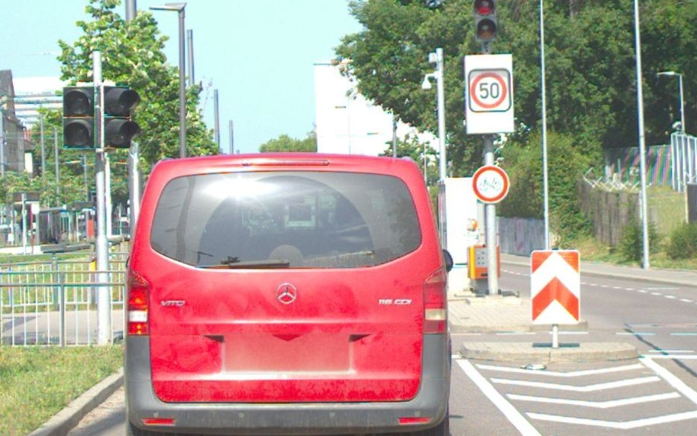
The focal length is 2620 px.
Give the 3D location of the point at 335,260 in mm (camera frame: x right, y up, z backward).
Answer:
(-70, -231, -14158)

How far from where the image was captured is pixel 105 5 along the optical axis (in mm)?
46425

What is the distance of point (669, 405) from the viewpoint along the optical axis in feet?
66.6

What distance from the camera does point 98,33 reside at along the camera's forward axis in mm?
46313

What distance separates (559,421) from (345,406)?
5.14m

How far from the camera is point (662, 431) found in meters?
18.2

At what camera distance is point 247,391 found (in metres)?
14.2

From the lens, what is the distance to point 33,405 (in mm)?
18911

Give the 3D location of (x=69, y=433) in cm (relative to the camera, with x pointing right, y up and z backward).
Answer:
(-181, -138, -1689)

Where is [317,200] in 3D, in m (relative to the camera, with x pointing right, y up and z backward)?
(-0.17, 0.09, -14.26)

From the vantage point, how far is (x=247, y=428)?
14.1m

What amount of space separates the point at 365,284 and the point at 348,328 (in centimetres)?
25

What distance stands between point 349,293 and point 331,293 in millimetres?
95

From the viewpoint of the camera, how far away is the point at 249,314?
14121mm

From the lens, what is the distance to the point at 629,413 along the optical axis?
19661 mm
